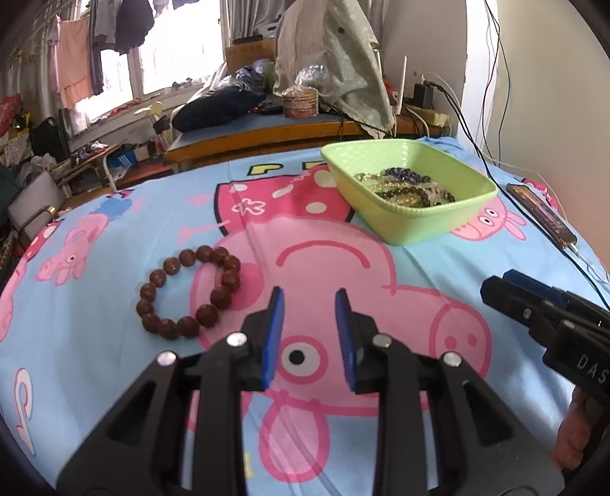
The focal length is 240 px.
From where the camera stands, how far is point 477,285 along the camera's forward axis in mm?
166

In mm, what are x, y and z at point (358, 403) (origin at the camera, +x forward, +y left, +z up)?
(110, -29, -94)

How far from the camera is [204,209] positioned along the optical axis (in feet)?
0.88

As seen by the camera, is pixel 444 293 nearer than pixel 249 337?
No

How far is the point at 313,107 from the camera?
0.46 metres

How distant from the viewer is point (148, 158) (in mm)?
1446

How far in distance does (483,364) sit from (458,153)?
473 millimetres

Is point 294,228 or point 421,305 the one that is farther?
point 294,228

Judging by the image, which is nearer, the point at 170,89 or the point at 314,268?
the point at 314,268

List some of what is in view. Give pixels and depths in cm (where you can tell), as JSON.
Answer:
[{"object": "cluttered wooden desk", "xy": [266, 129], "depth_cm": 42.3}, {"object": "green basket", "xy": [412, 225], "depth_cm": 17.8}, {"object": "brown wooden-bead bracelet", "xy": [158, 278]}]

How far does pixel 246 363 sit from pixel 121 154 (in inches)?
79.79

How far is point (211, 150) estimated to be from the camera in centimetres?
41.2

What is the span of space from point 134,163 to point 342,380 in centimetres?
203.0

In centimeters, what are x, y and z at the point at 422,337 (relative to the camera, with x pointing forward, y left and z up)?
(13.9, -7.8, -6.7)

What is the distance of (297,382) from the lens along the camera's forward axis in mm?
122

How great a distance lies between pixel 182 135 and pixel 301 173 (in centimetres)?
35.2

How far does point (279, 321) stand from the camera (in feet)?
0.32

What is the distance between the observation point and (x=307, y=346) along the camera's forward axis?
5.54 inches
